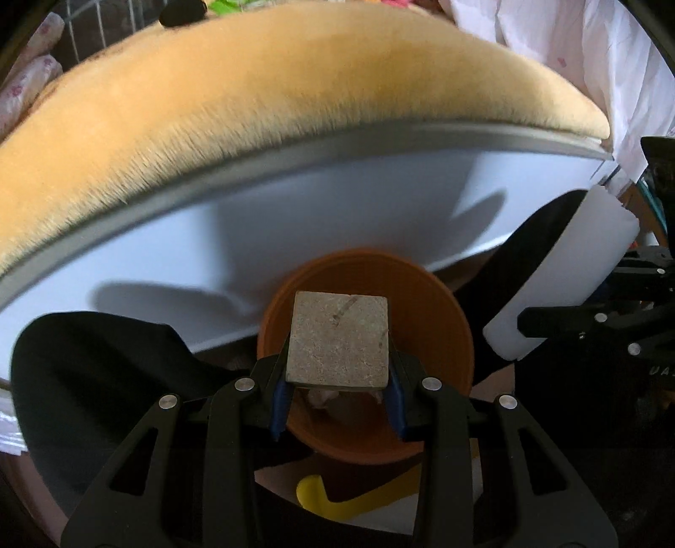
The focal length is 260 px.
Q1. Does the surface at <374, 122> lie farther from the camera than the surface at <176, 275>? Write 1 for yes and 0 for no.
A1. 0

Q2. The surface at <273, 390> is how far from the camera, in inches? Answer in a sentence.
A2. I'd say 3 inches.

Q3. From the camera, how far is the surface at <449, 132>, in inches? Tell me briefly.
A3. Approximately 6 inches.

